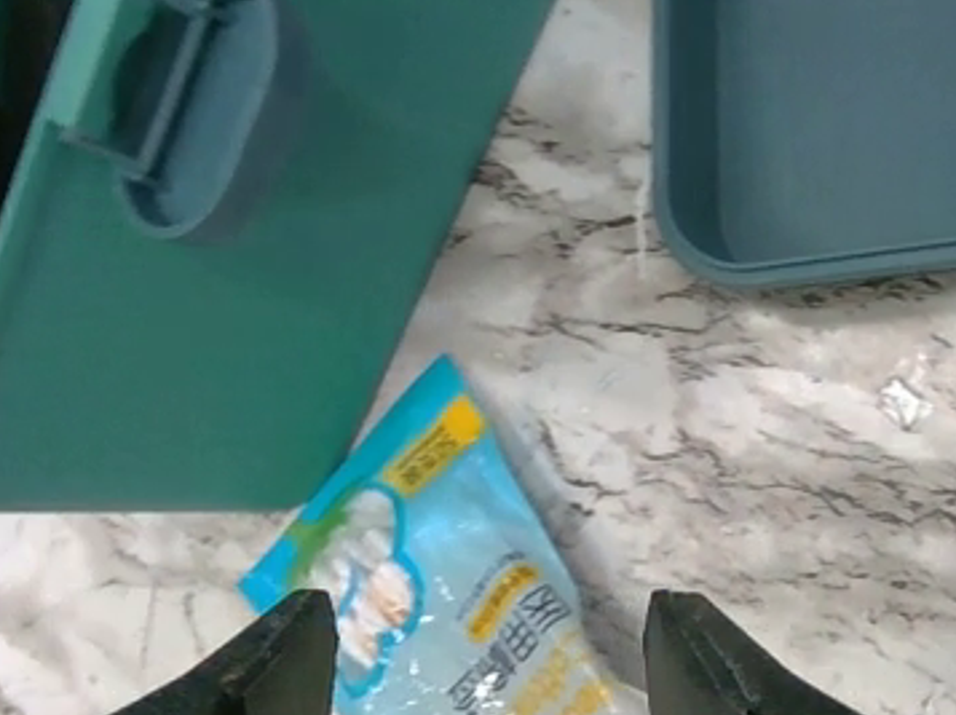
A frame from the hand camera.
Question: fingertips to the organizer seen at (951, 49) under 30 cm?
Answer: yes

